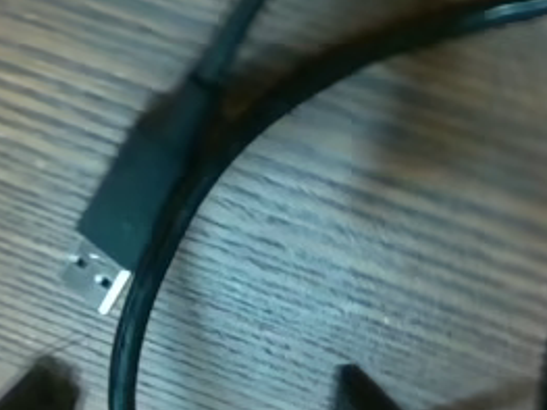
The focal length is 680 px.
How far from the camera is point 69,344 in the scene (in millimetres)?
144

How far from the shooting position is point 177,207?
11.9 cm

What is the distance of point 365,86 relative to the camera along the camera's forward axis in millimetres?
107

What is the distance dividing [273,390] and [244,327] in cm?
1.6

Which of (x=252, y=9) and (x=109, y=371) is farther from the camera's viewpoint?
(x=109, y=371)

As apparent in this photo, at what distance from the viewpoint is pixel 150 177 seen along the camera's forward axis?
11.8 centimetres

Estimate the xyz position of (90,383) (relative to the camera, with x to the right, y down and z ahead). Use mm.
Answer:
(-41, 39, 149)

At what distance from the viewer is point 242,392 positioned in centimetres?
14.3

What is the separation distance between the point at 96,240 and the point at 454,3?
7.5cm

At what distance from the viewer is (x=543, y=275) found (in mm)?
119

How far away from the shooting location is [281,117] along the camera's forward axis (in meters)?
0.112

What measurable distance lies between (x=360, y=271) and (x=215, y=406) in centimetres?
4.7

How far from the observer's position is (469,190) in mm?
113

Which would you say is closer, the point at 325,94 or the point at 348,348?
the point at 325,94

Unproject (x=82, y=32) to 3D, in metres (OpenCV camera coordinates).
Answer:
(-0.032, -0.029, 0.109)

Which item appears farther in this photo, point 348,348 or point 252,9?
point 348,348

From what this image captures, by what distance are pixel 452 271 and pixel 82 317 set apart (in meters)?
0.074
